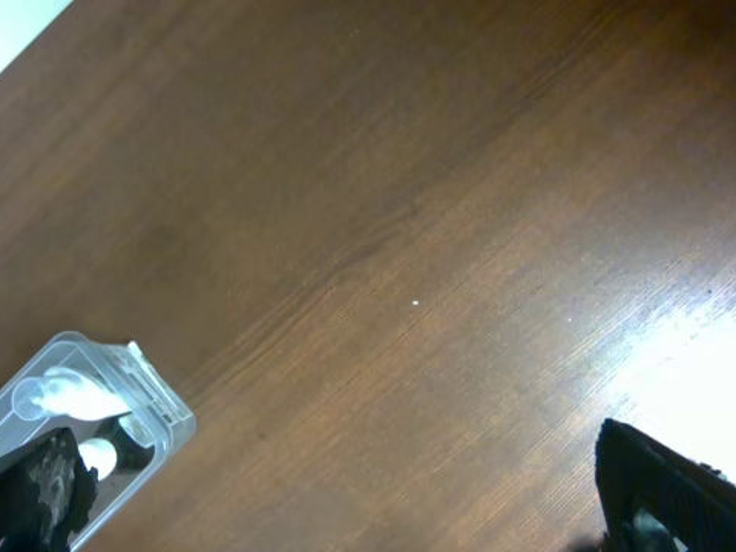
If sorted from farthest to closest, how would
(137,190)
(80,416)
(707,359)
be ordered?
(137,190) → (707,359) → (80,416)

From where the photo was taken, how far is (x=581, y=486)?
1.465ft

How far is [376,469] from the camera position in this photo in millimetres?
453

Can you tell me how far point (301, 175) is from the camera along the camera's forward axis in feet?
1.571

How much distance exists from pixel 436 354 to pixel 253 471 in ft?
0.660

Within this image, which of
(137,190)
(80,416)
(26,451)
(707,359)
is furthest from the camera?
(137,190)

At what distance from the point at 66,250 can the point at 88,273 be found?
3.5cm

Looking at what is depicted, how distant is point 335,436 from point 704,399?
1.044ft

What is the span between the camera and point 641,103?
473 mm

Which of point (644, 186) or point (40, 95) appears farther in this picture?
point (40, 95)

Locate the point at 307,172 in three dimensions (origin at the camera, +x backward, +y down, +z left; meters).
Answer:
(-0.479, -0.100, 0.059)

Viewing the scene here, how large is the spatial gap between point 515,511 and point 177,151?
0.464 metres

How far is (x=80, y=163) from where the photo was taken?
1.606 feet

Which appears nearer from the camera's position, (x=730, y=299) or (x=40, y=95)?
(x=730, y=299)

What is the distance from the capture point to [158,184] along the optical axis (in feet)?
1.589

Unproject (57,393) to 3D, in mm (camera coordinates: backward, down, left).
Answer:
(-345, 87, 229)

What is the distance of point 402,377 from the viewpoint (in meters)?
0.459

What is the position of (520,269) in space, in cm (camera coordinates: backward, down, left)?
(-46.4, -0.6, -13.6)

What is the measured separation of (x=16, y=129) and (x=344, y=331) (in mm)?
414

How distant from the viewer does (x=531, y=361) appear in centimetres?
45.7

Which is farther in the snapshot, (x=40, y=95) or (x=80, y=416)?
(x=40, y=95)

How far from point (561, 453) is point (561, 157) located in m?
0.264

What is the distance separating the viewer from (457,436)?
17.84 inches
